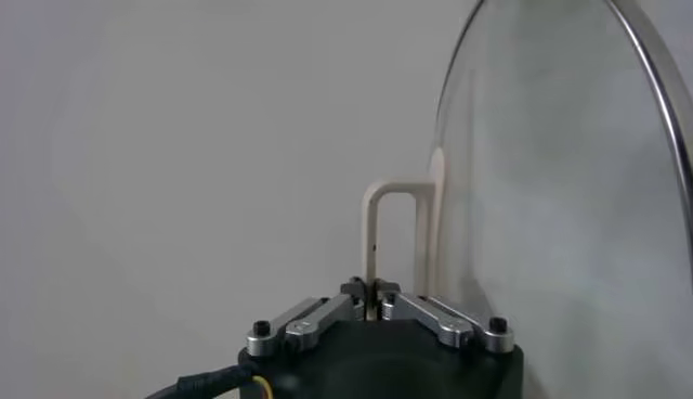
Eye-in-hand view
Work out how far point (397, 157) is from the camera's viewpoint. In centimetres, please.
59.7
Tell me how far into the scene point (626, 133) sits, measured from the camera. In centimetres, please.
20.7
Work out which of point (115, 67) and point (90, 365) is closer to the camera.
point (115, 67)
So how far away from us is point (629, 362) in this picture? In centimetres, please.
21.2
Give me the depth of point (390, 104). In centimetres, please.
58.1
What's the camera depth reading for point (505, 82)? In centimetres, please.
40.6
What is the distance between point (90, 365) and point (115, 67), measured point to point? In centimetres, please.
60.4
